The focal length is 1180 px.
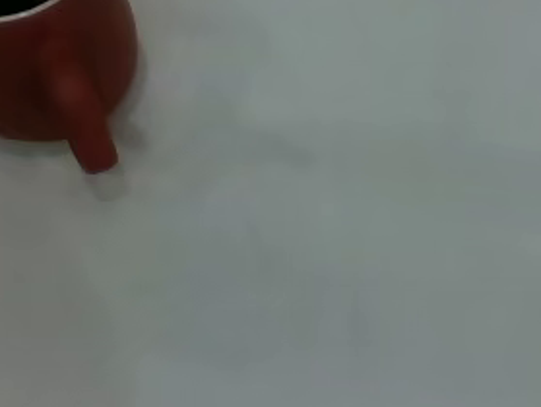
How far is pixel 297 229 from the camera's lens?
1.782 feet

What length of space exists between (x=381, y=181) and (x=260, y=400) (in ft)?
0.404

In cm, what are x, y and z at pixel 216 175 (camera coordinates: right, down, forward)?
(-2.6, -1.3, 56.0)

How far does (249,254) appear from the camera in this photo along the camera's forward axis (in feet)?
1.762

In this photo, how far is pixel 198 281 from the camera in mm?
531

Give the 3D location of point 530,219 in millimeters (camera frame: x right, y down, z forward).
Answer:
(121, 8, 542)

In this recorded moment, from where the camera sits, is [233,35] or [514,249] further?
[233,35]

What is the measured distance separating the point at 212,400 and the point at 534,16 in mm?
263

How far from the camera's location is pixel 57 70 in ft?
1.782

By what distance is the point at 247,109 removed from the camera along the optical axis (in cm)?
57.9

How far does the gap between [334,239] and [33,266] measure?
13.6cm

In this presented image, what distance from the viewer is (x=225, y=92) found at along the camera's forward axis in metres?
0.585

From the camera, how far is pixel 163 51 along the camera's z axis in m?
0.599

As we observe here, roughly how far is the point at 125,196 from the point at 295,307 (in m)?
0.099

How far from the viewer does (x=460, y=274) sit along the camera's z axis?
52.8cm

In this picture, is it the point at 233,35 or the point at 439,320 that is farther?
the point at 233,35

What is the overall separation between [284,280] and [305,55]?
12.8cm

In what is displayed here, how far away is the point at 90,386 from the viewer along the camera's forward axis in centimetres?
50.6

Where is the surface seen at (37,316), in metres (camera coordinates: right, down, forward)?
(-0.102, 0.050, 0.524)

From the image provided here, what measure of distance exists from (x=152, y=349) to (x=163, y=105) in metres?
0.131

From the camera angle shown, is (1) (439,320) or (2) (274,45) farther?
(2) (274,45)
